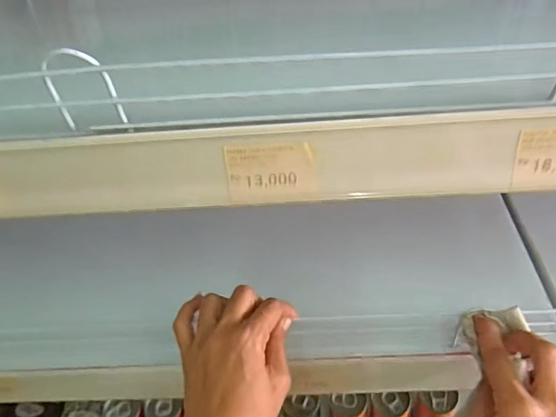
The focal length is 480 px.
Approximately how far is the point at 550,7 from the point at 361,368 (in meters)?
0.403

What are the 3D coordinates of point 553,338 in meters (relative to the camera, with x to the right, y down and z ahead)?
(0.250, 0.116, 0.435)

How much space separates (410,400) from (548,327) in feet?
0.869

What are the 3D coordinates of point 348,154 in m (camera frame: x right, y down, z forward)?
(0.037, -0.029, 0.244)

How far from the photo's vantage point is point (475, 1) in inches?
19.04

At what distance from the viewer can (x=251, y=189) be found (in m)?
0.249

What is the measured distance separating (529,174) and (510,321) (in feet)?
0.669

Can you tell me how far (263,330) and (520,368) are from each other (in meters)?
0.203

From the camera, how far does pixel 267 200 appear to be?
0.250 meters

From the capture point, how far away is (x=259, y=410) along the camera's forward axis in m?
0.353

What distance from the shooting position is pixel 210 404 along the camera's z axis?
1.149ft

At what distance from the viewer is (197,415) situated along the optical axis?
0.354 m

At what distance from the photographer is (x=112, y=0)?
49.9 cm

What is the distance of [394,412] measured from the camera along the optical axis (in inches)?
25.56

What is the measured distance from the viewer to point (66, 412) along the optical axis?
29.92 inches

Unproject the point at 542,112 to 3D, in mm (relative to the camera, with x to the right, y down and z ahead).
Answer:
(127, -47, 224)

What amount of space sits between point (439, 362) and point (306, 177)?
286mm
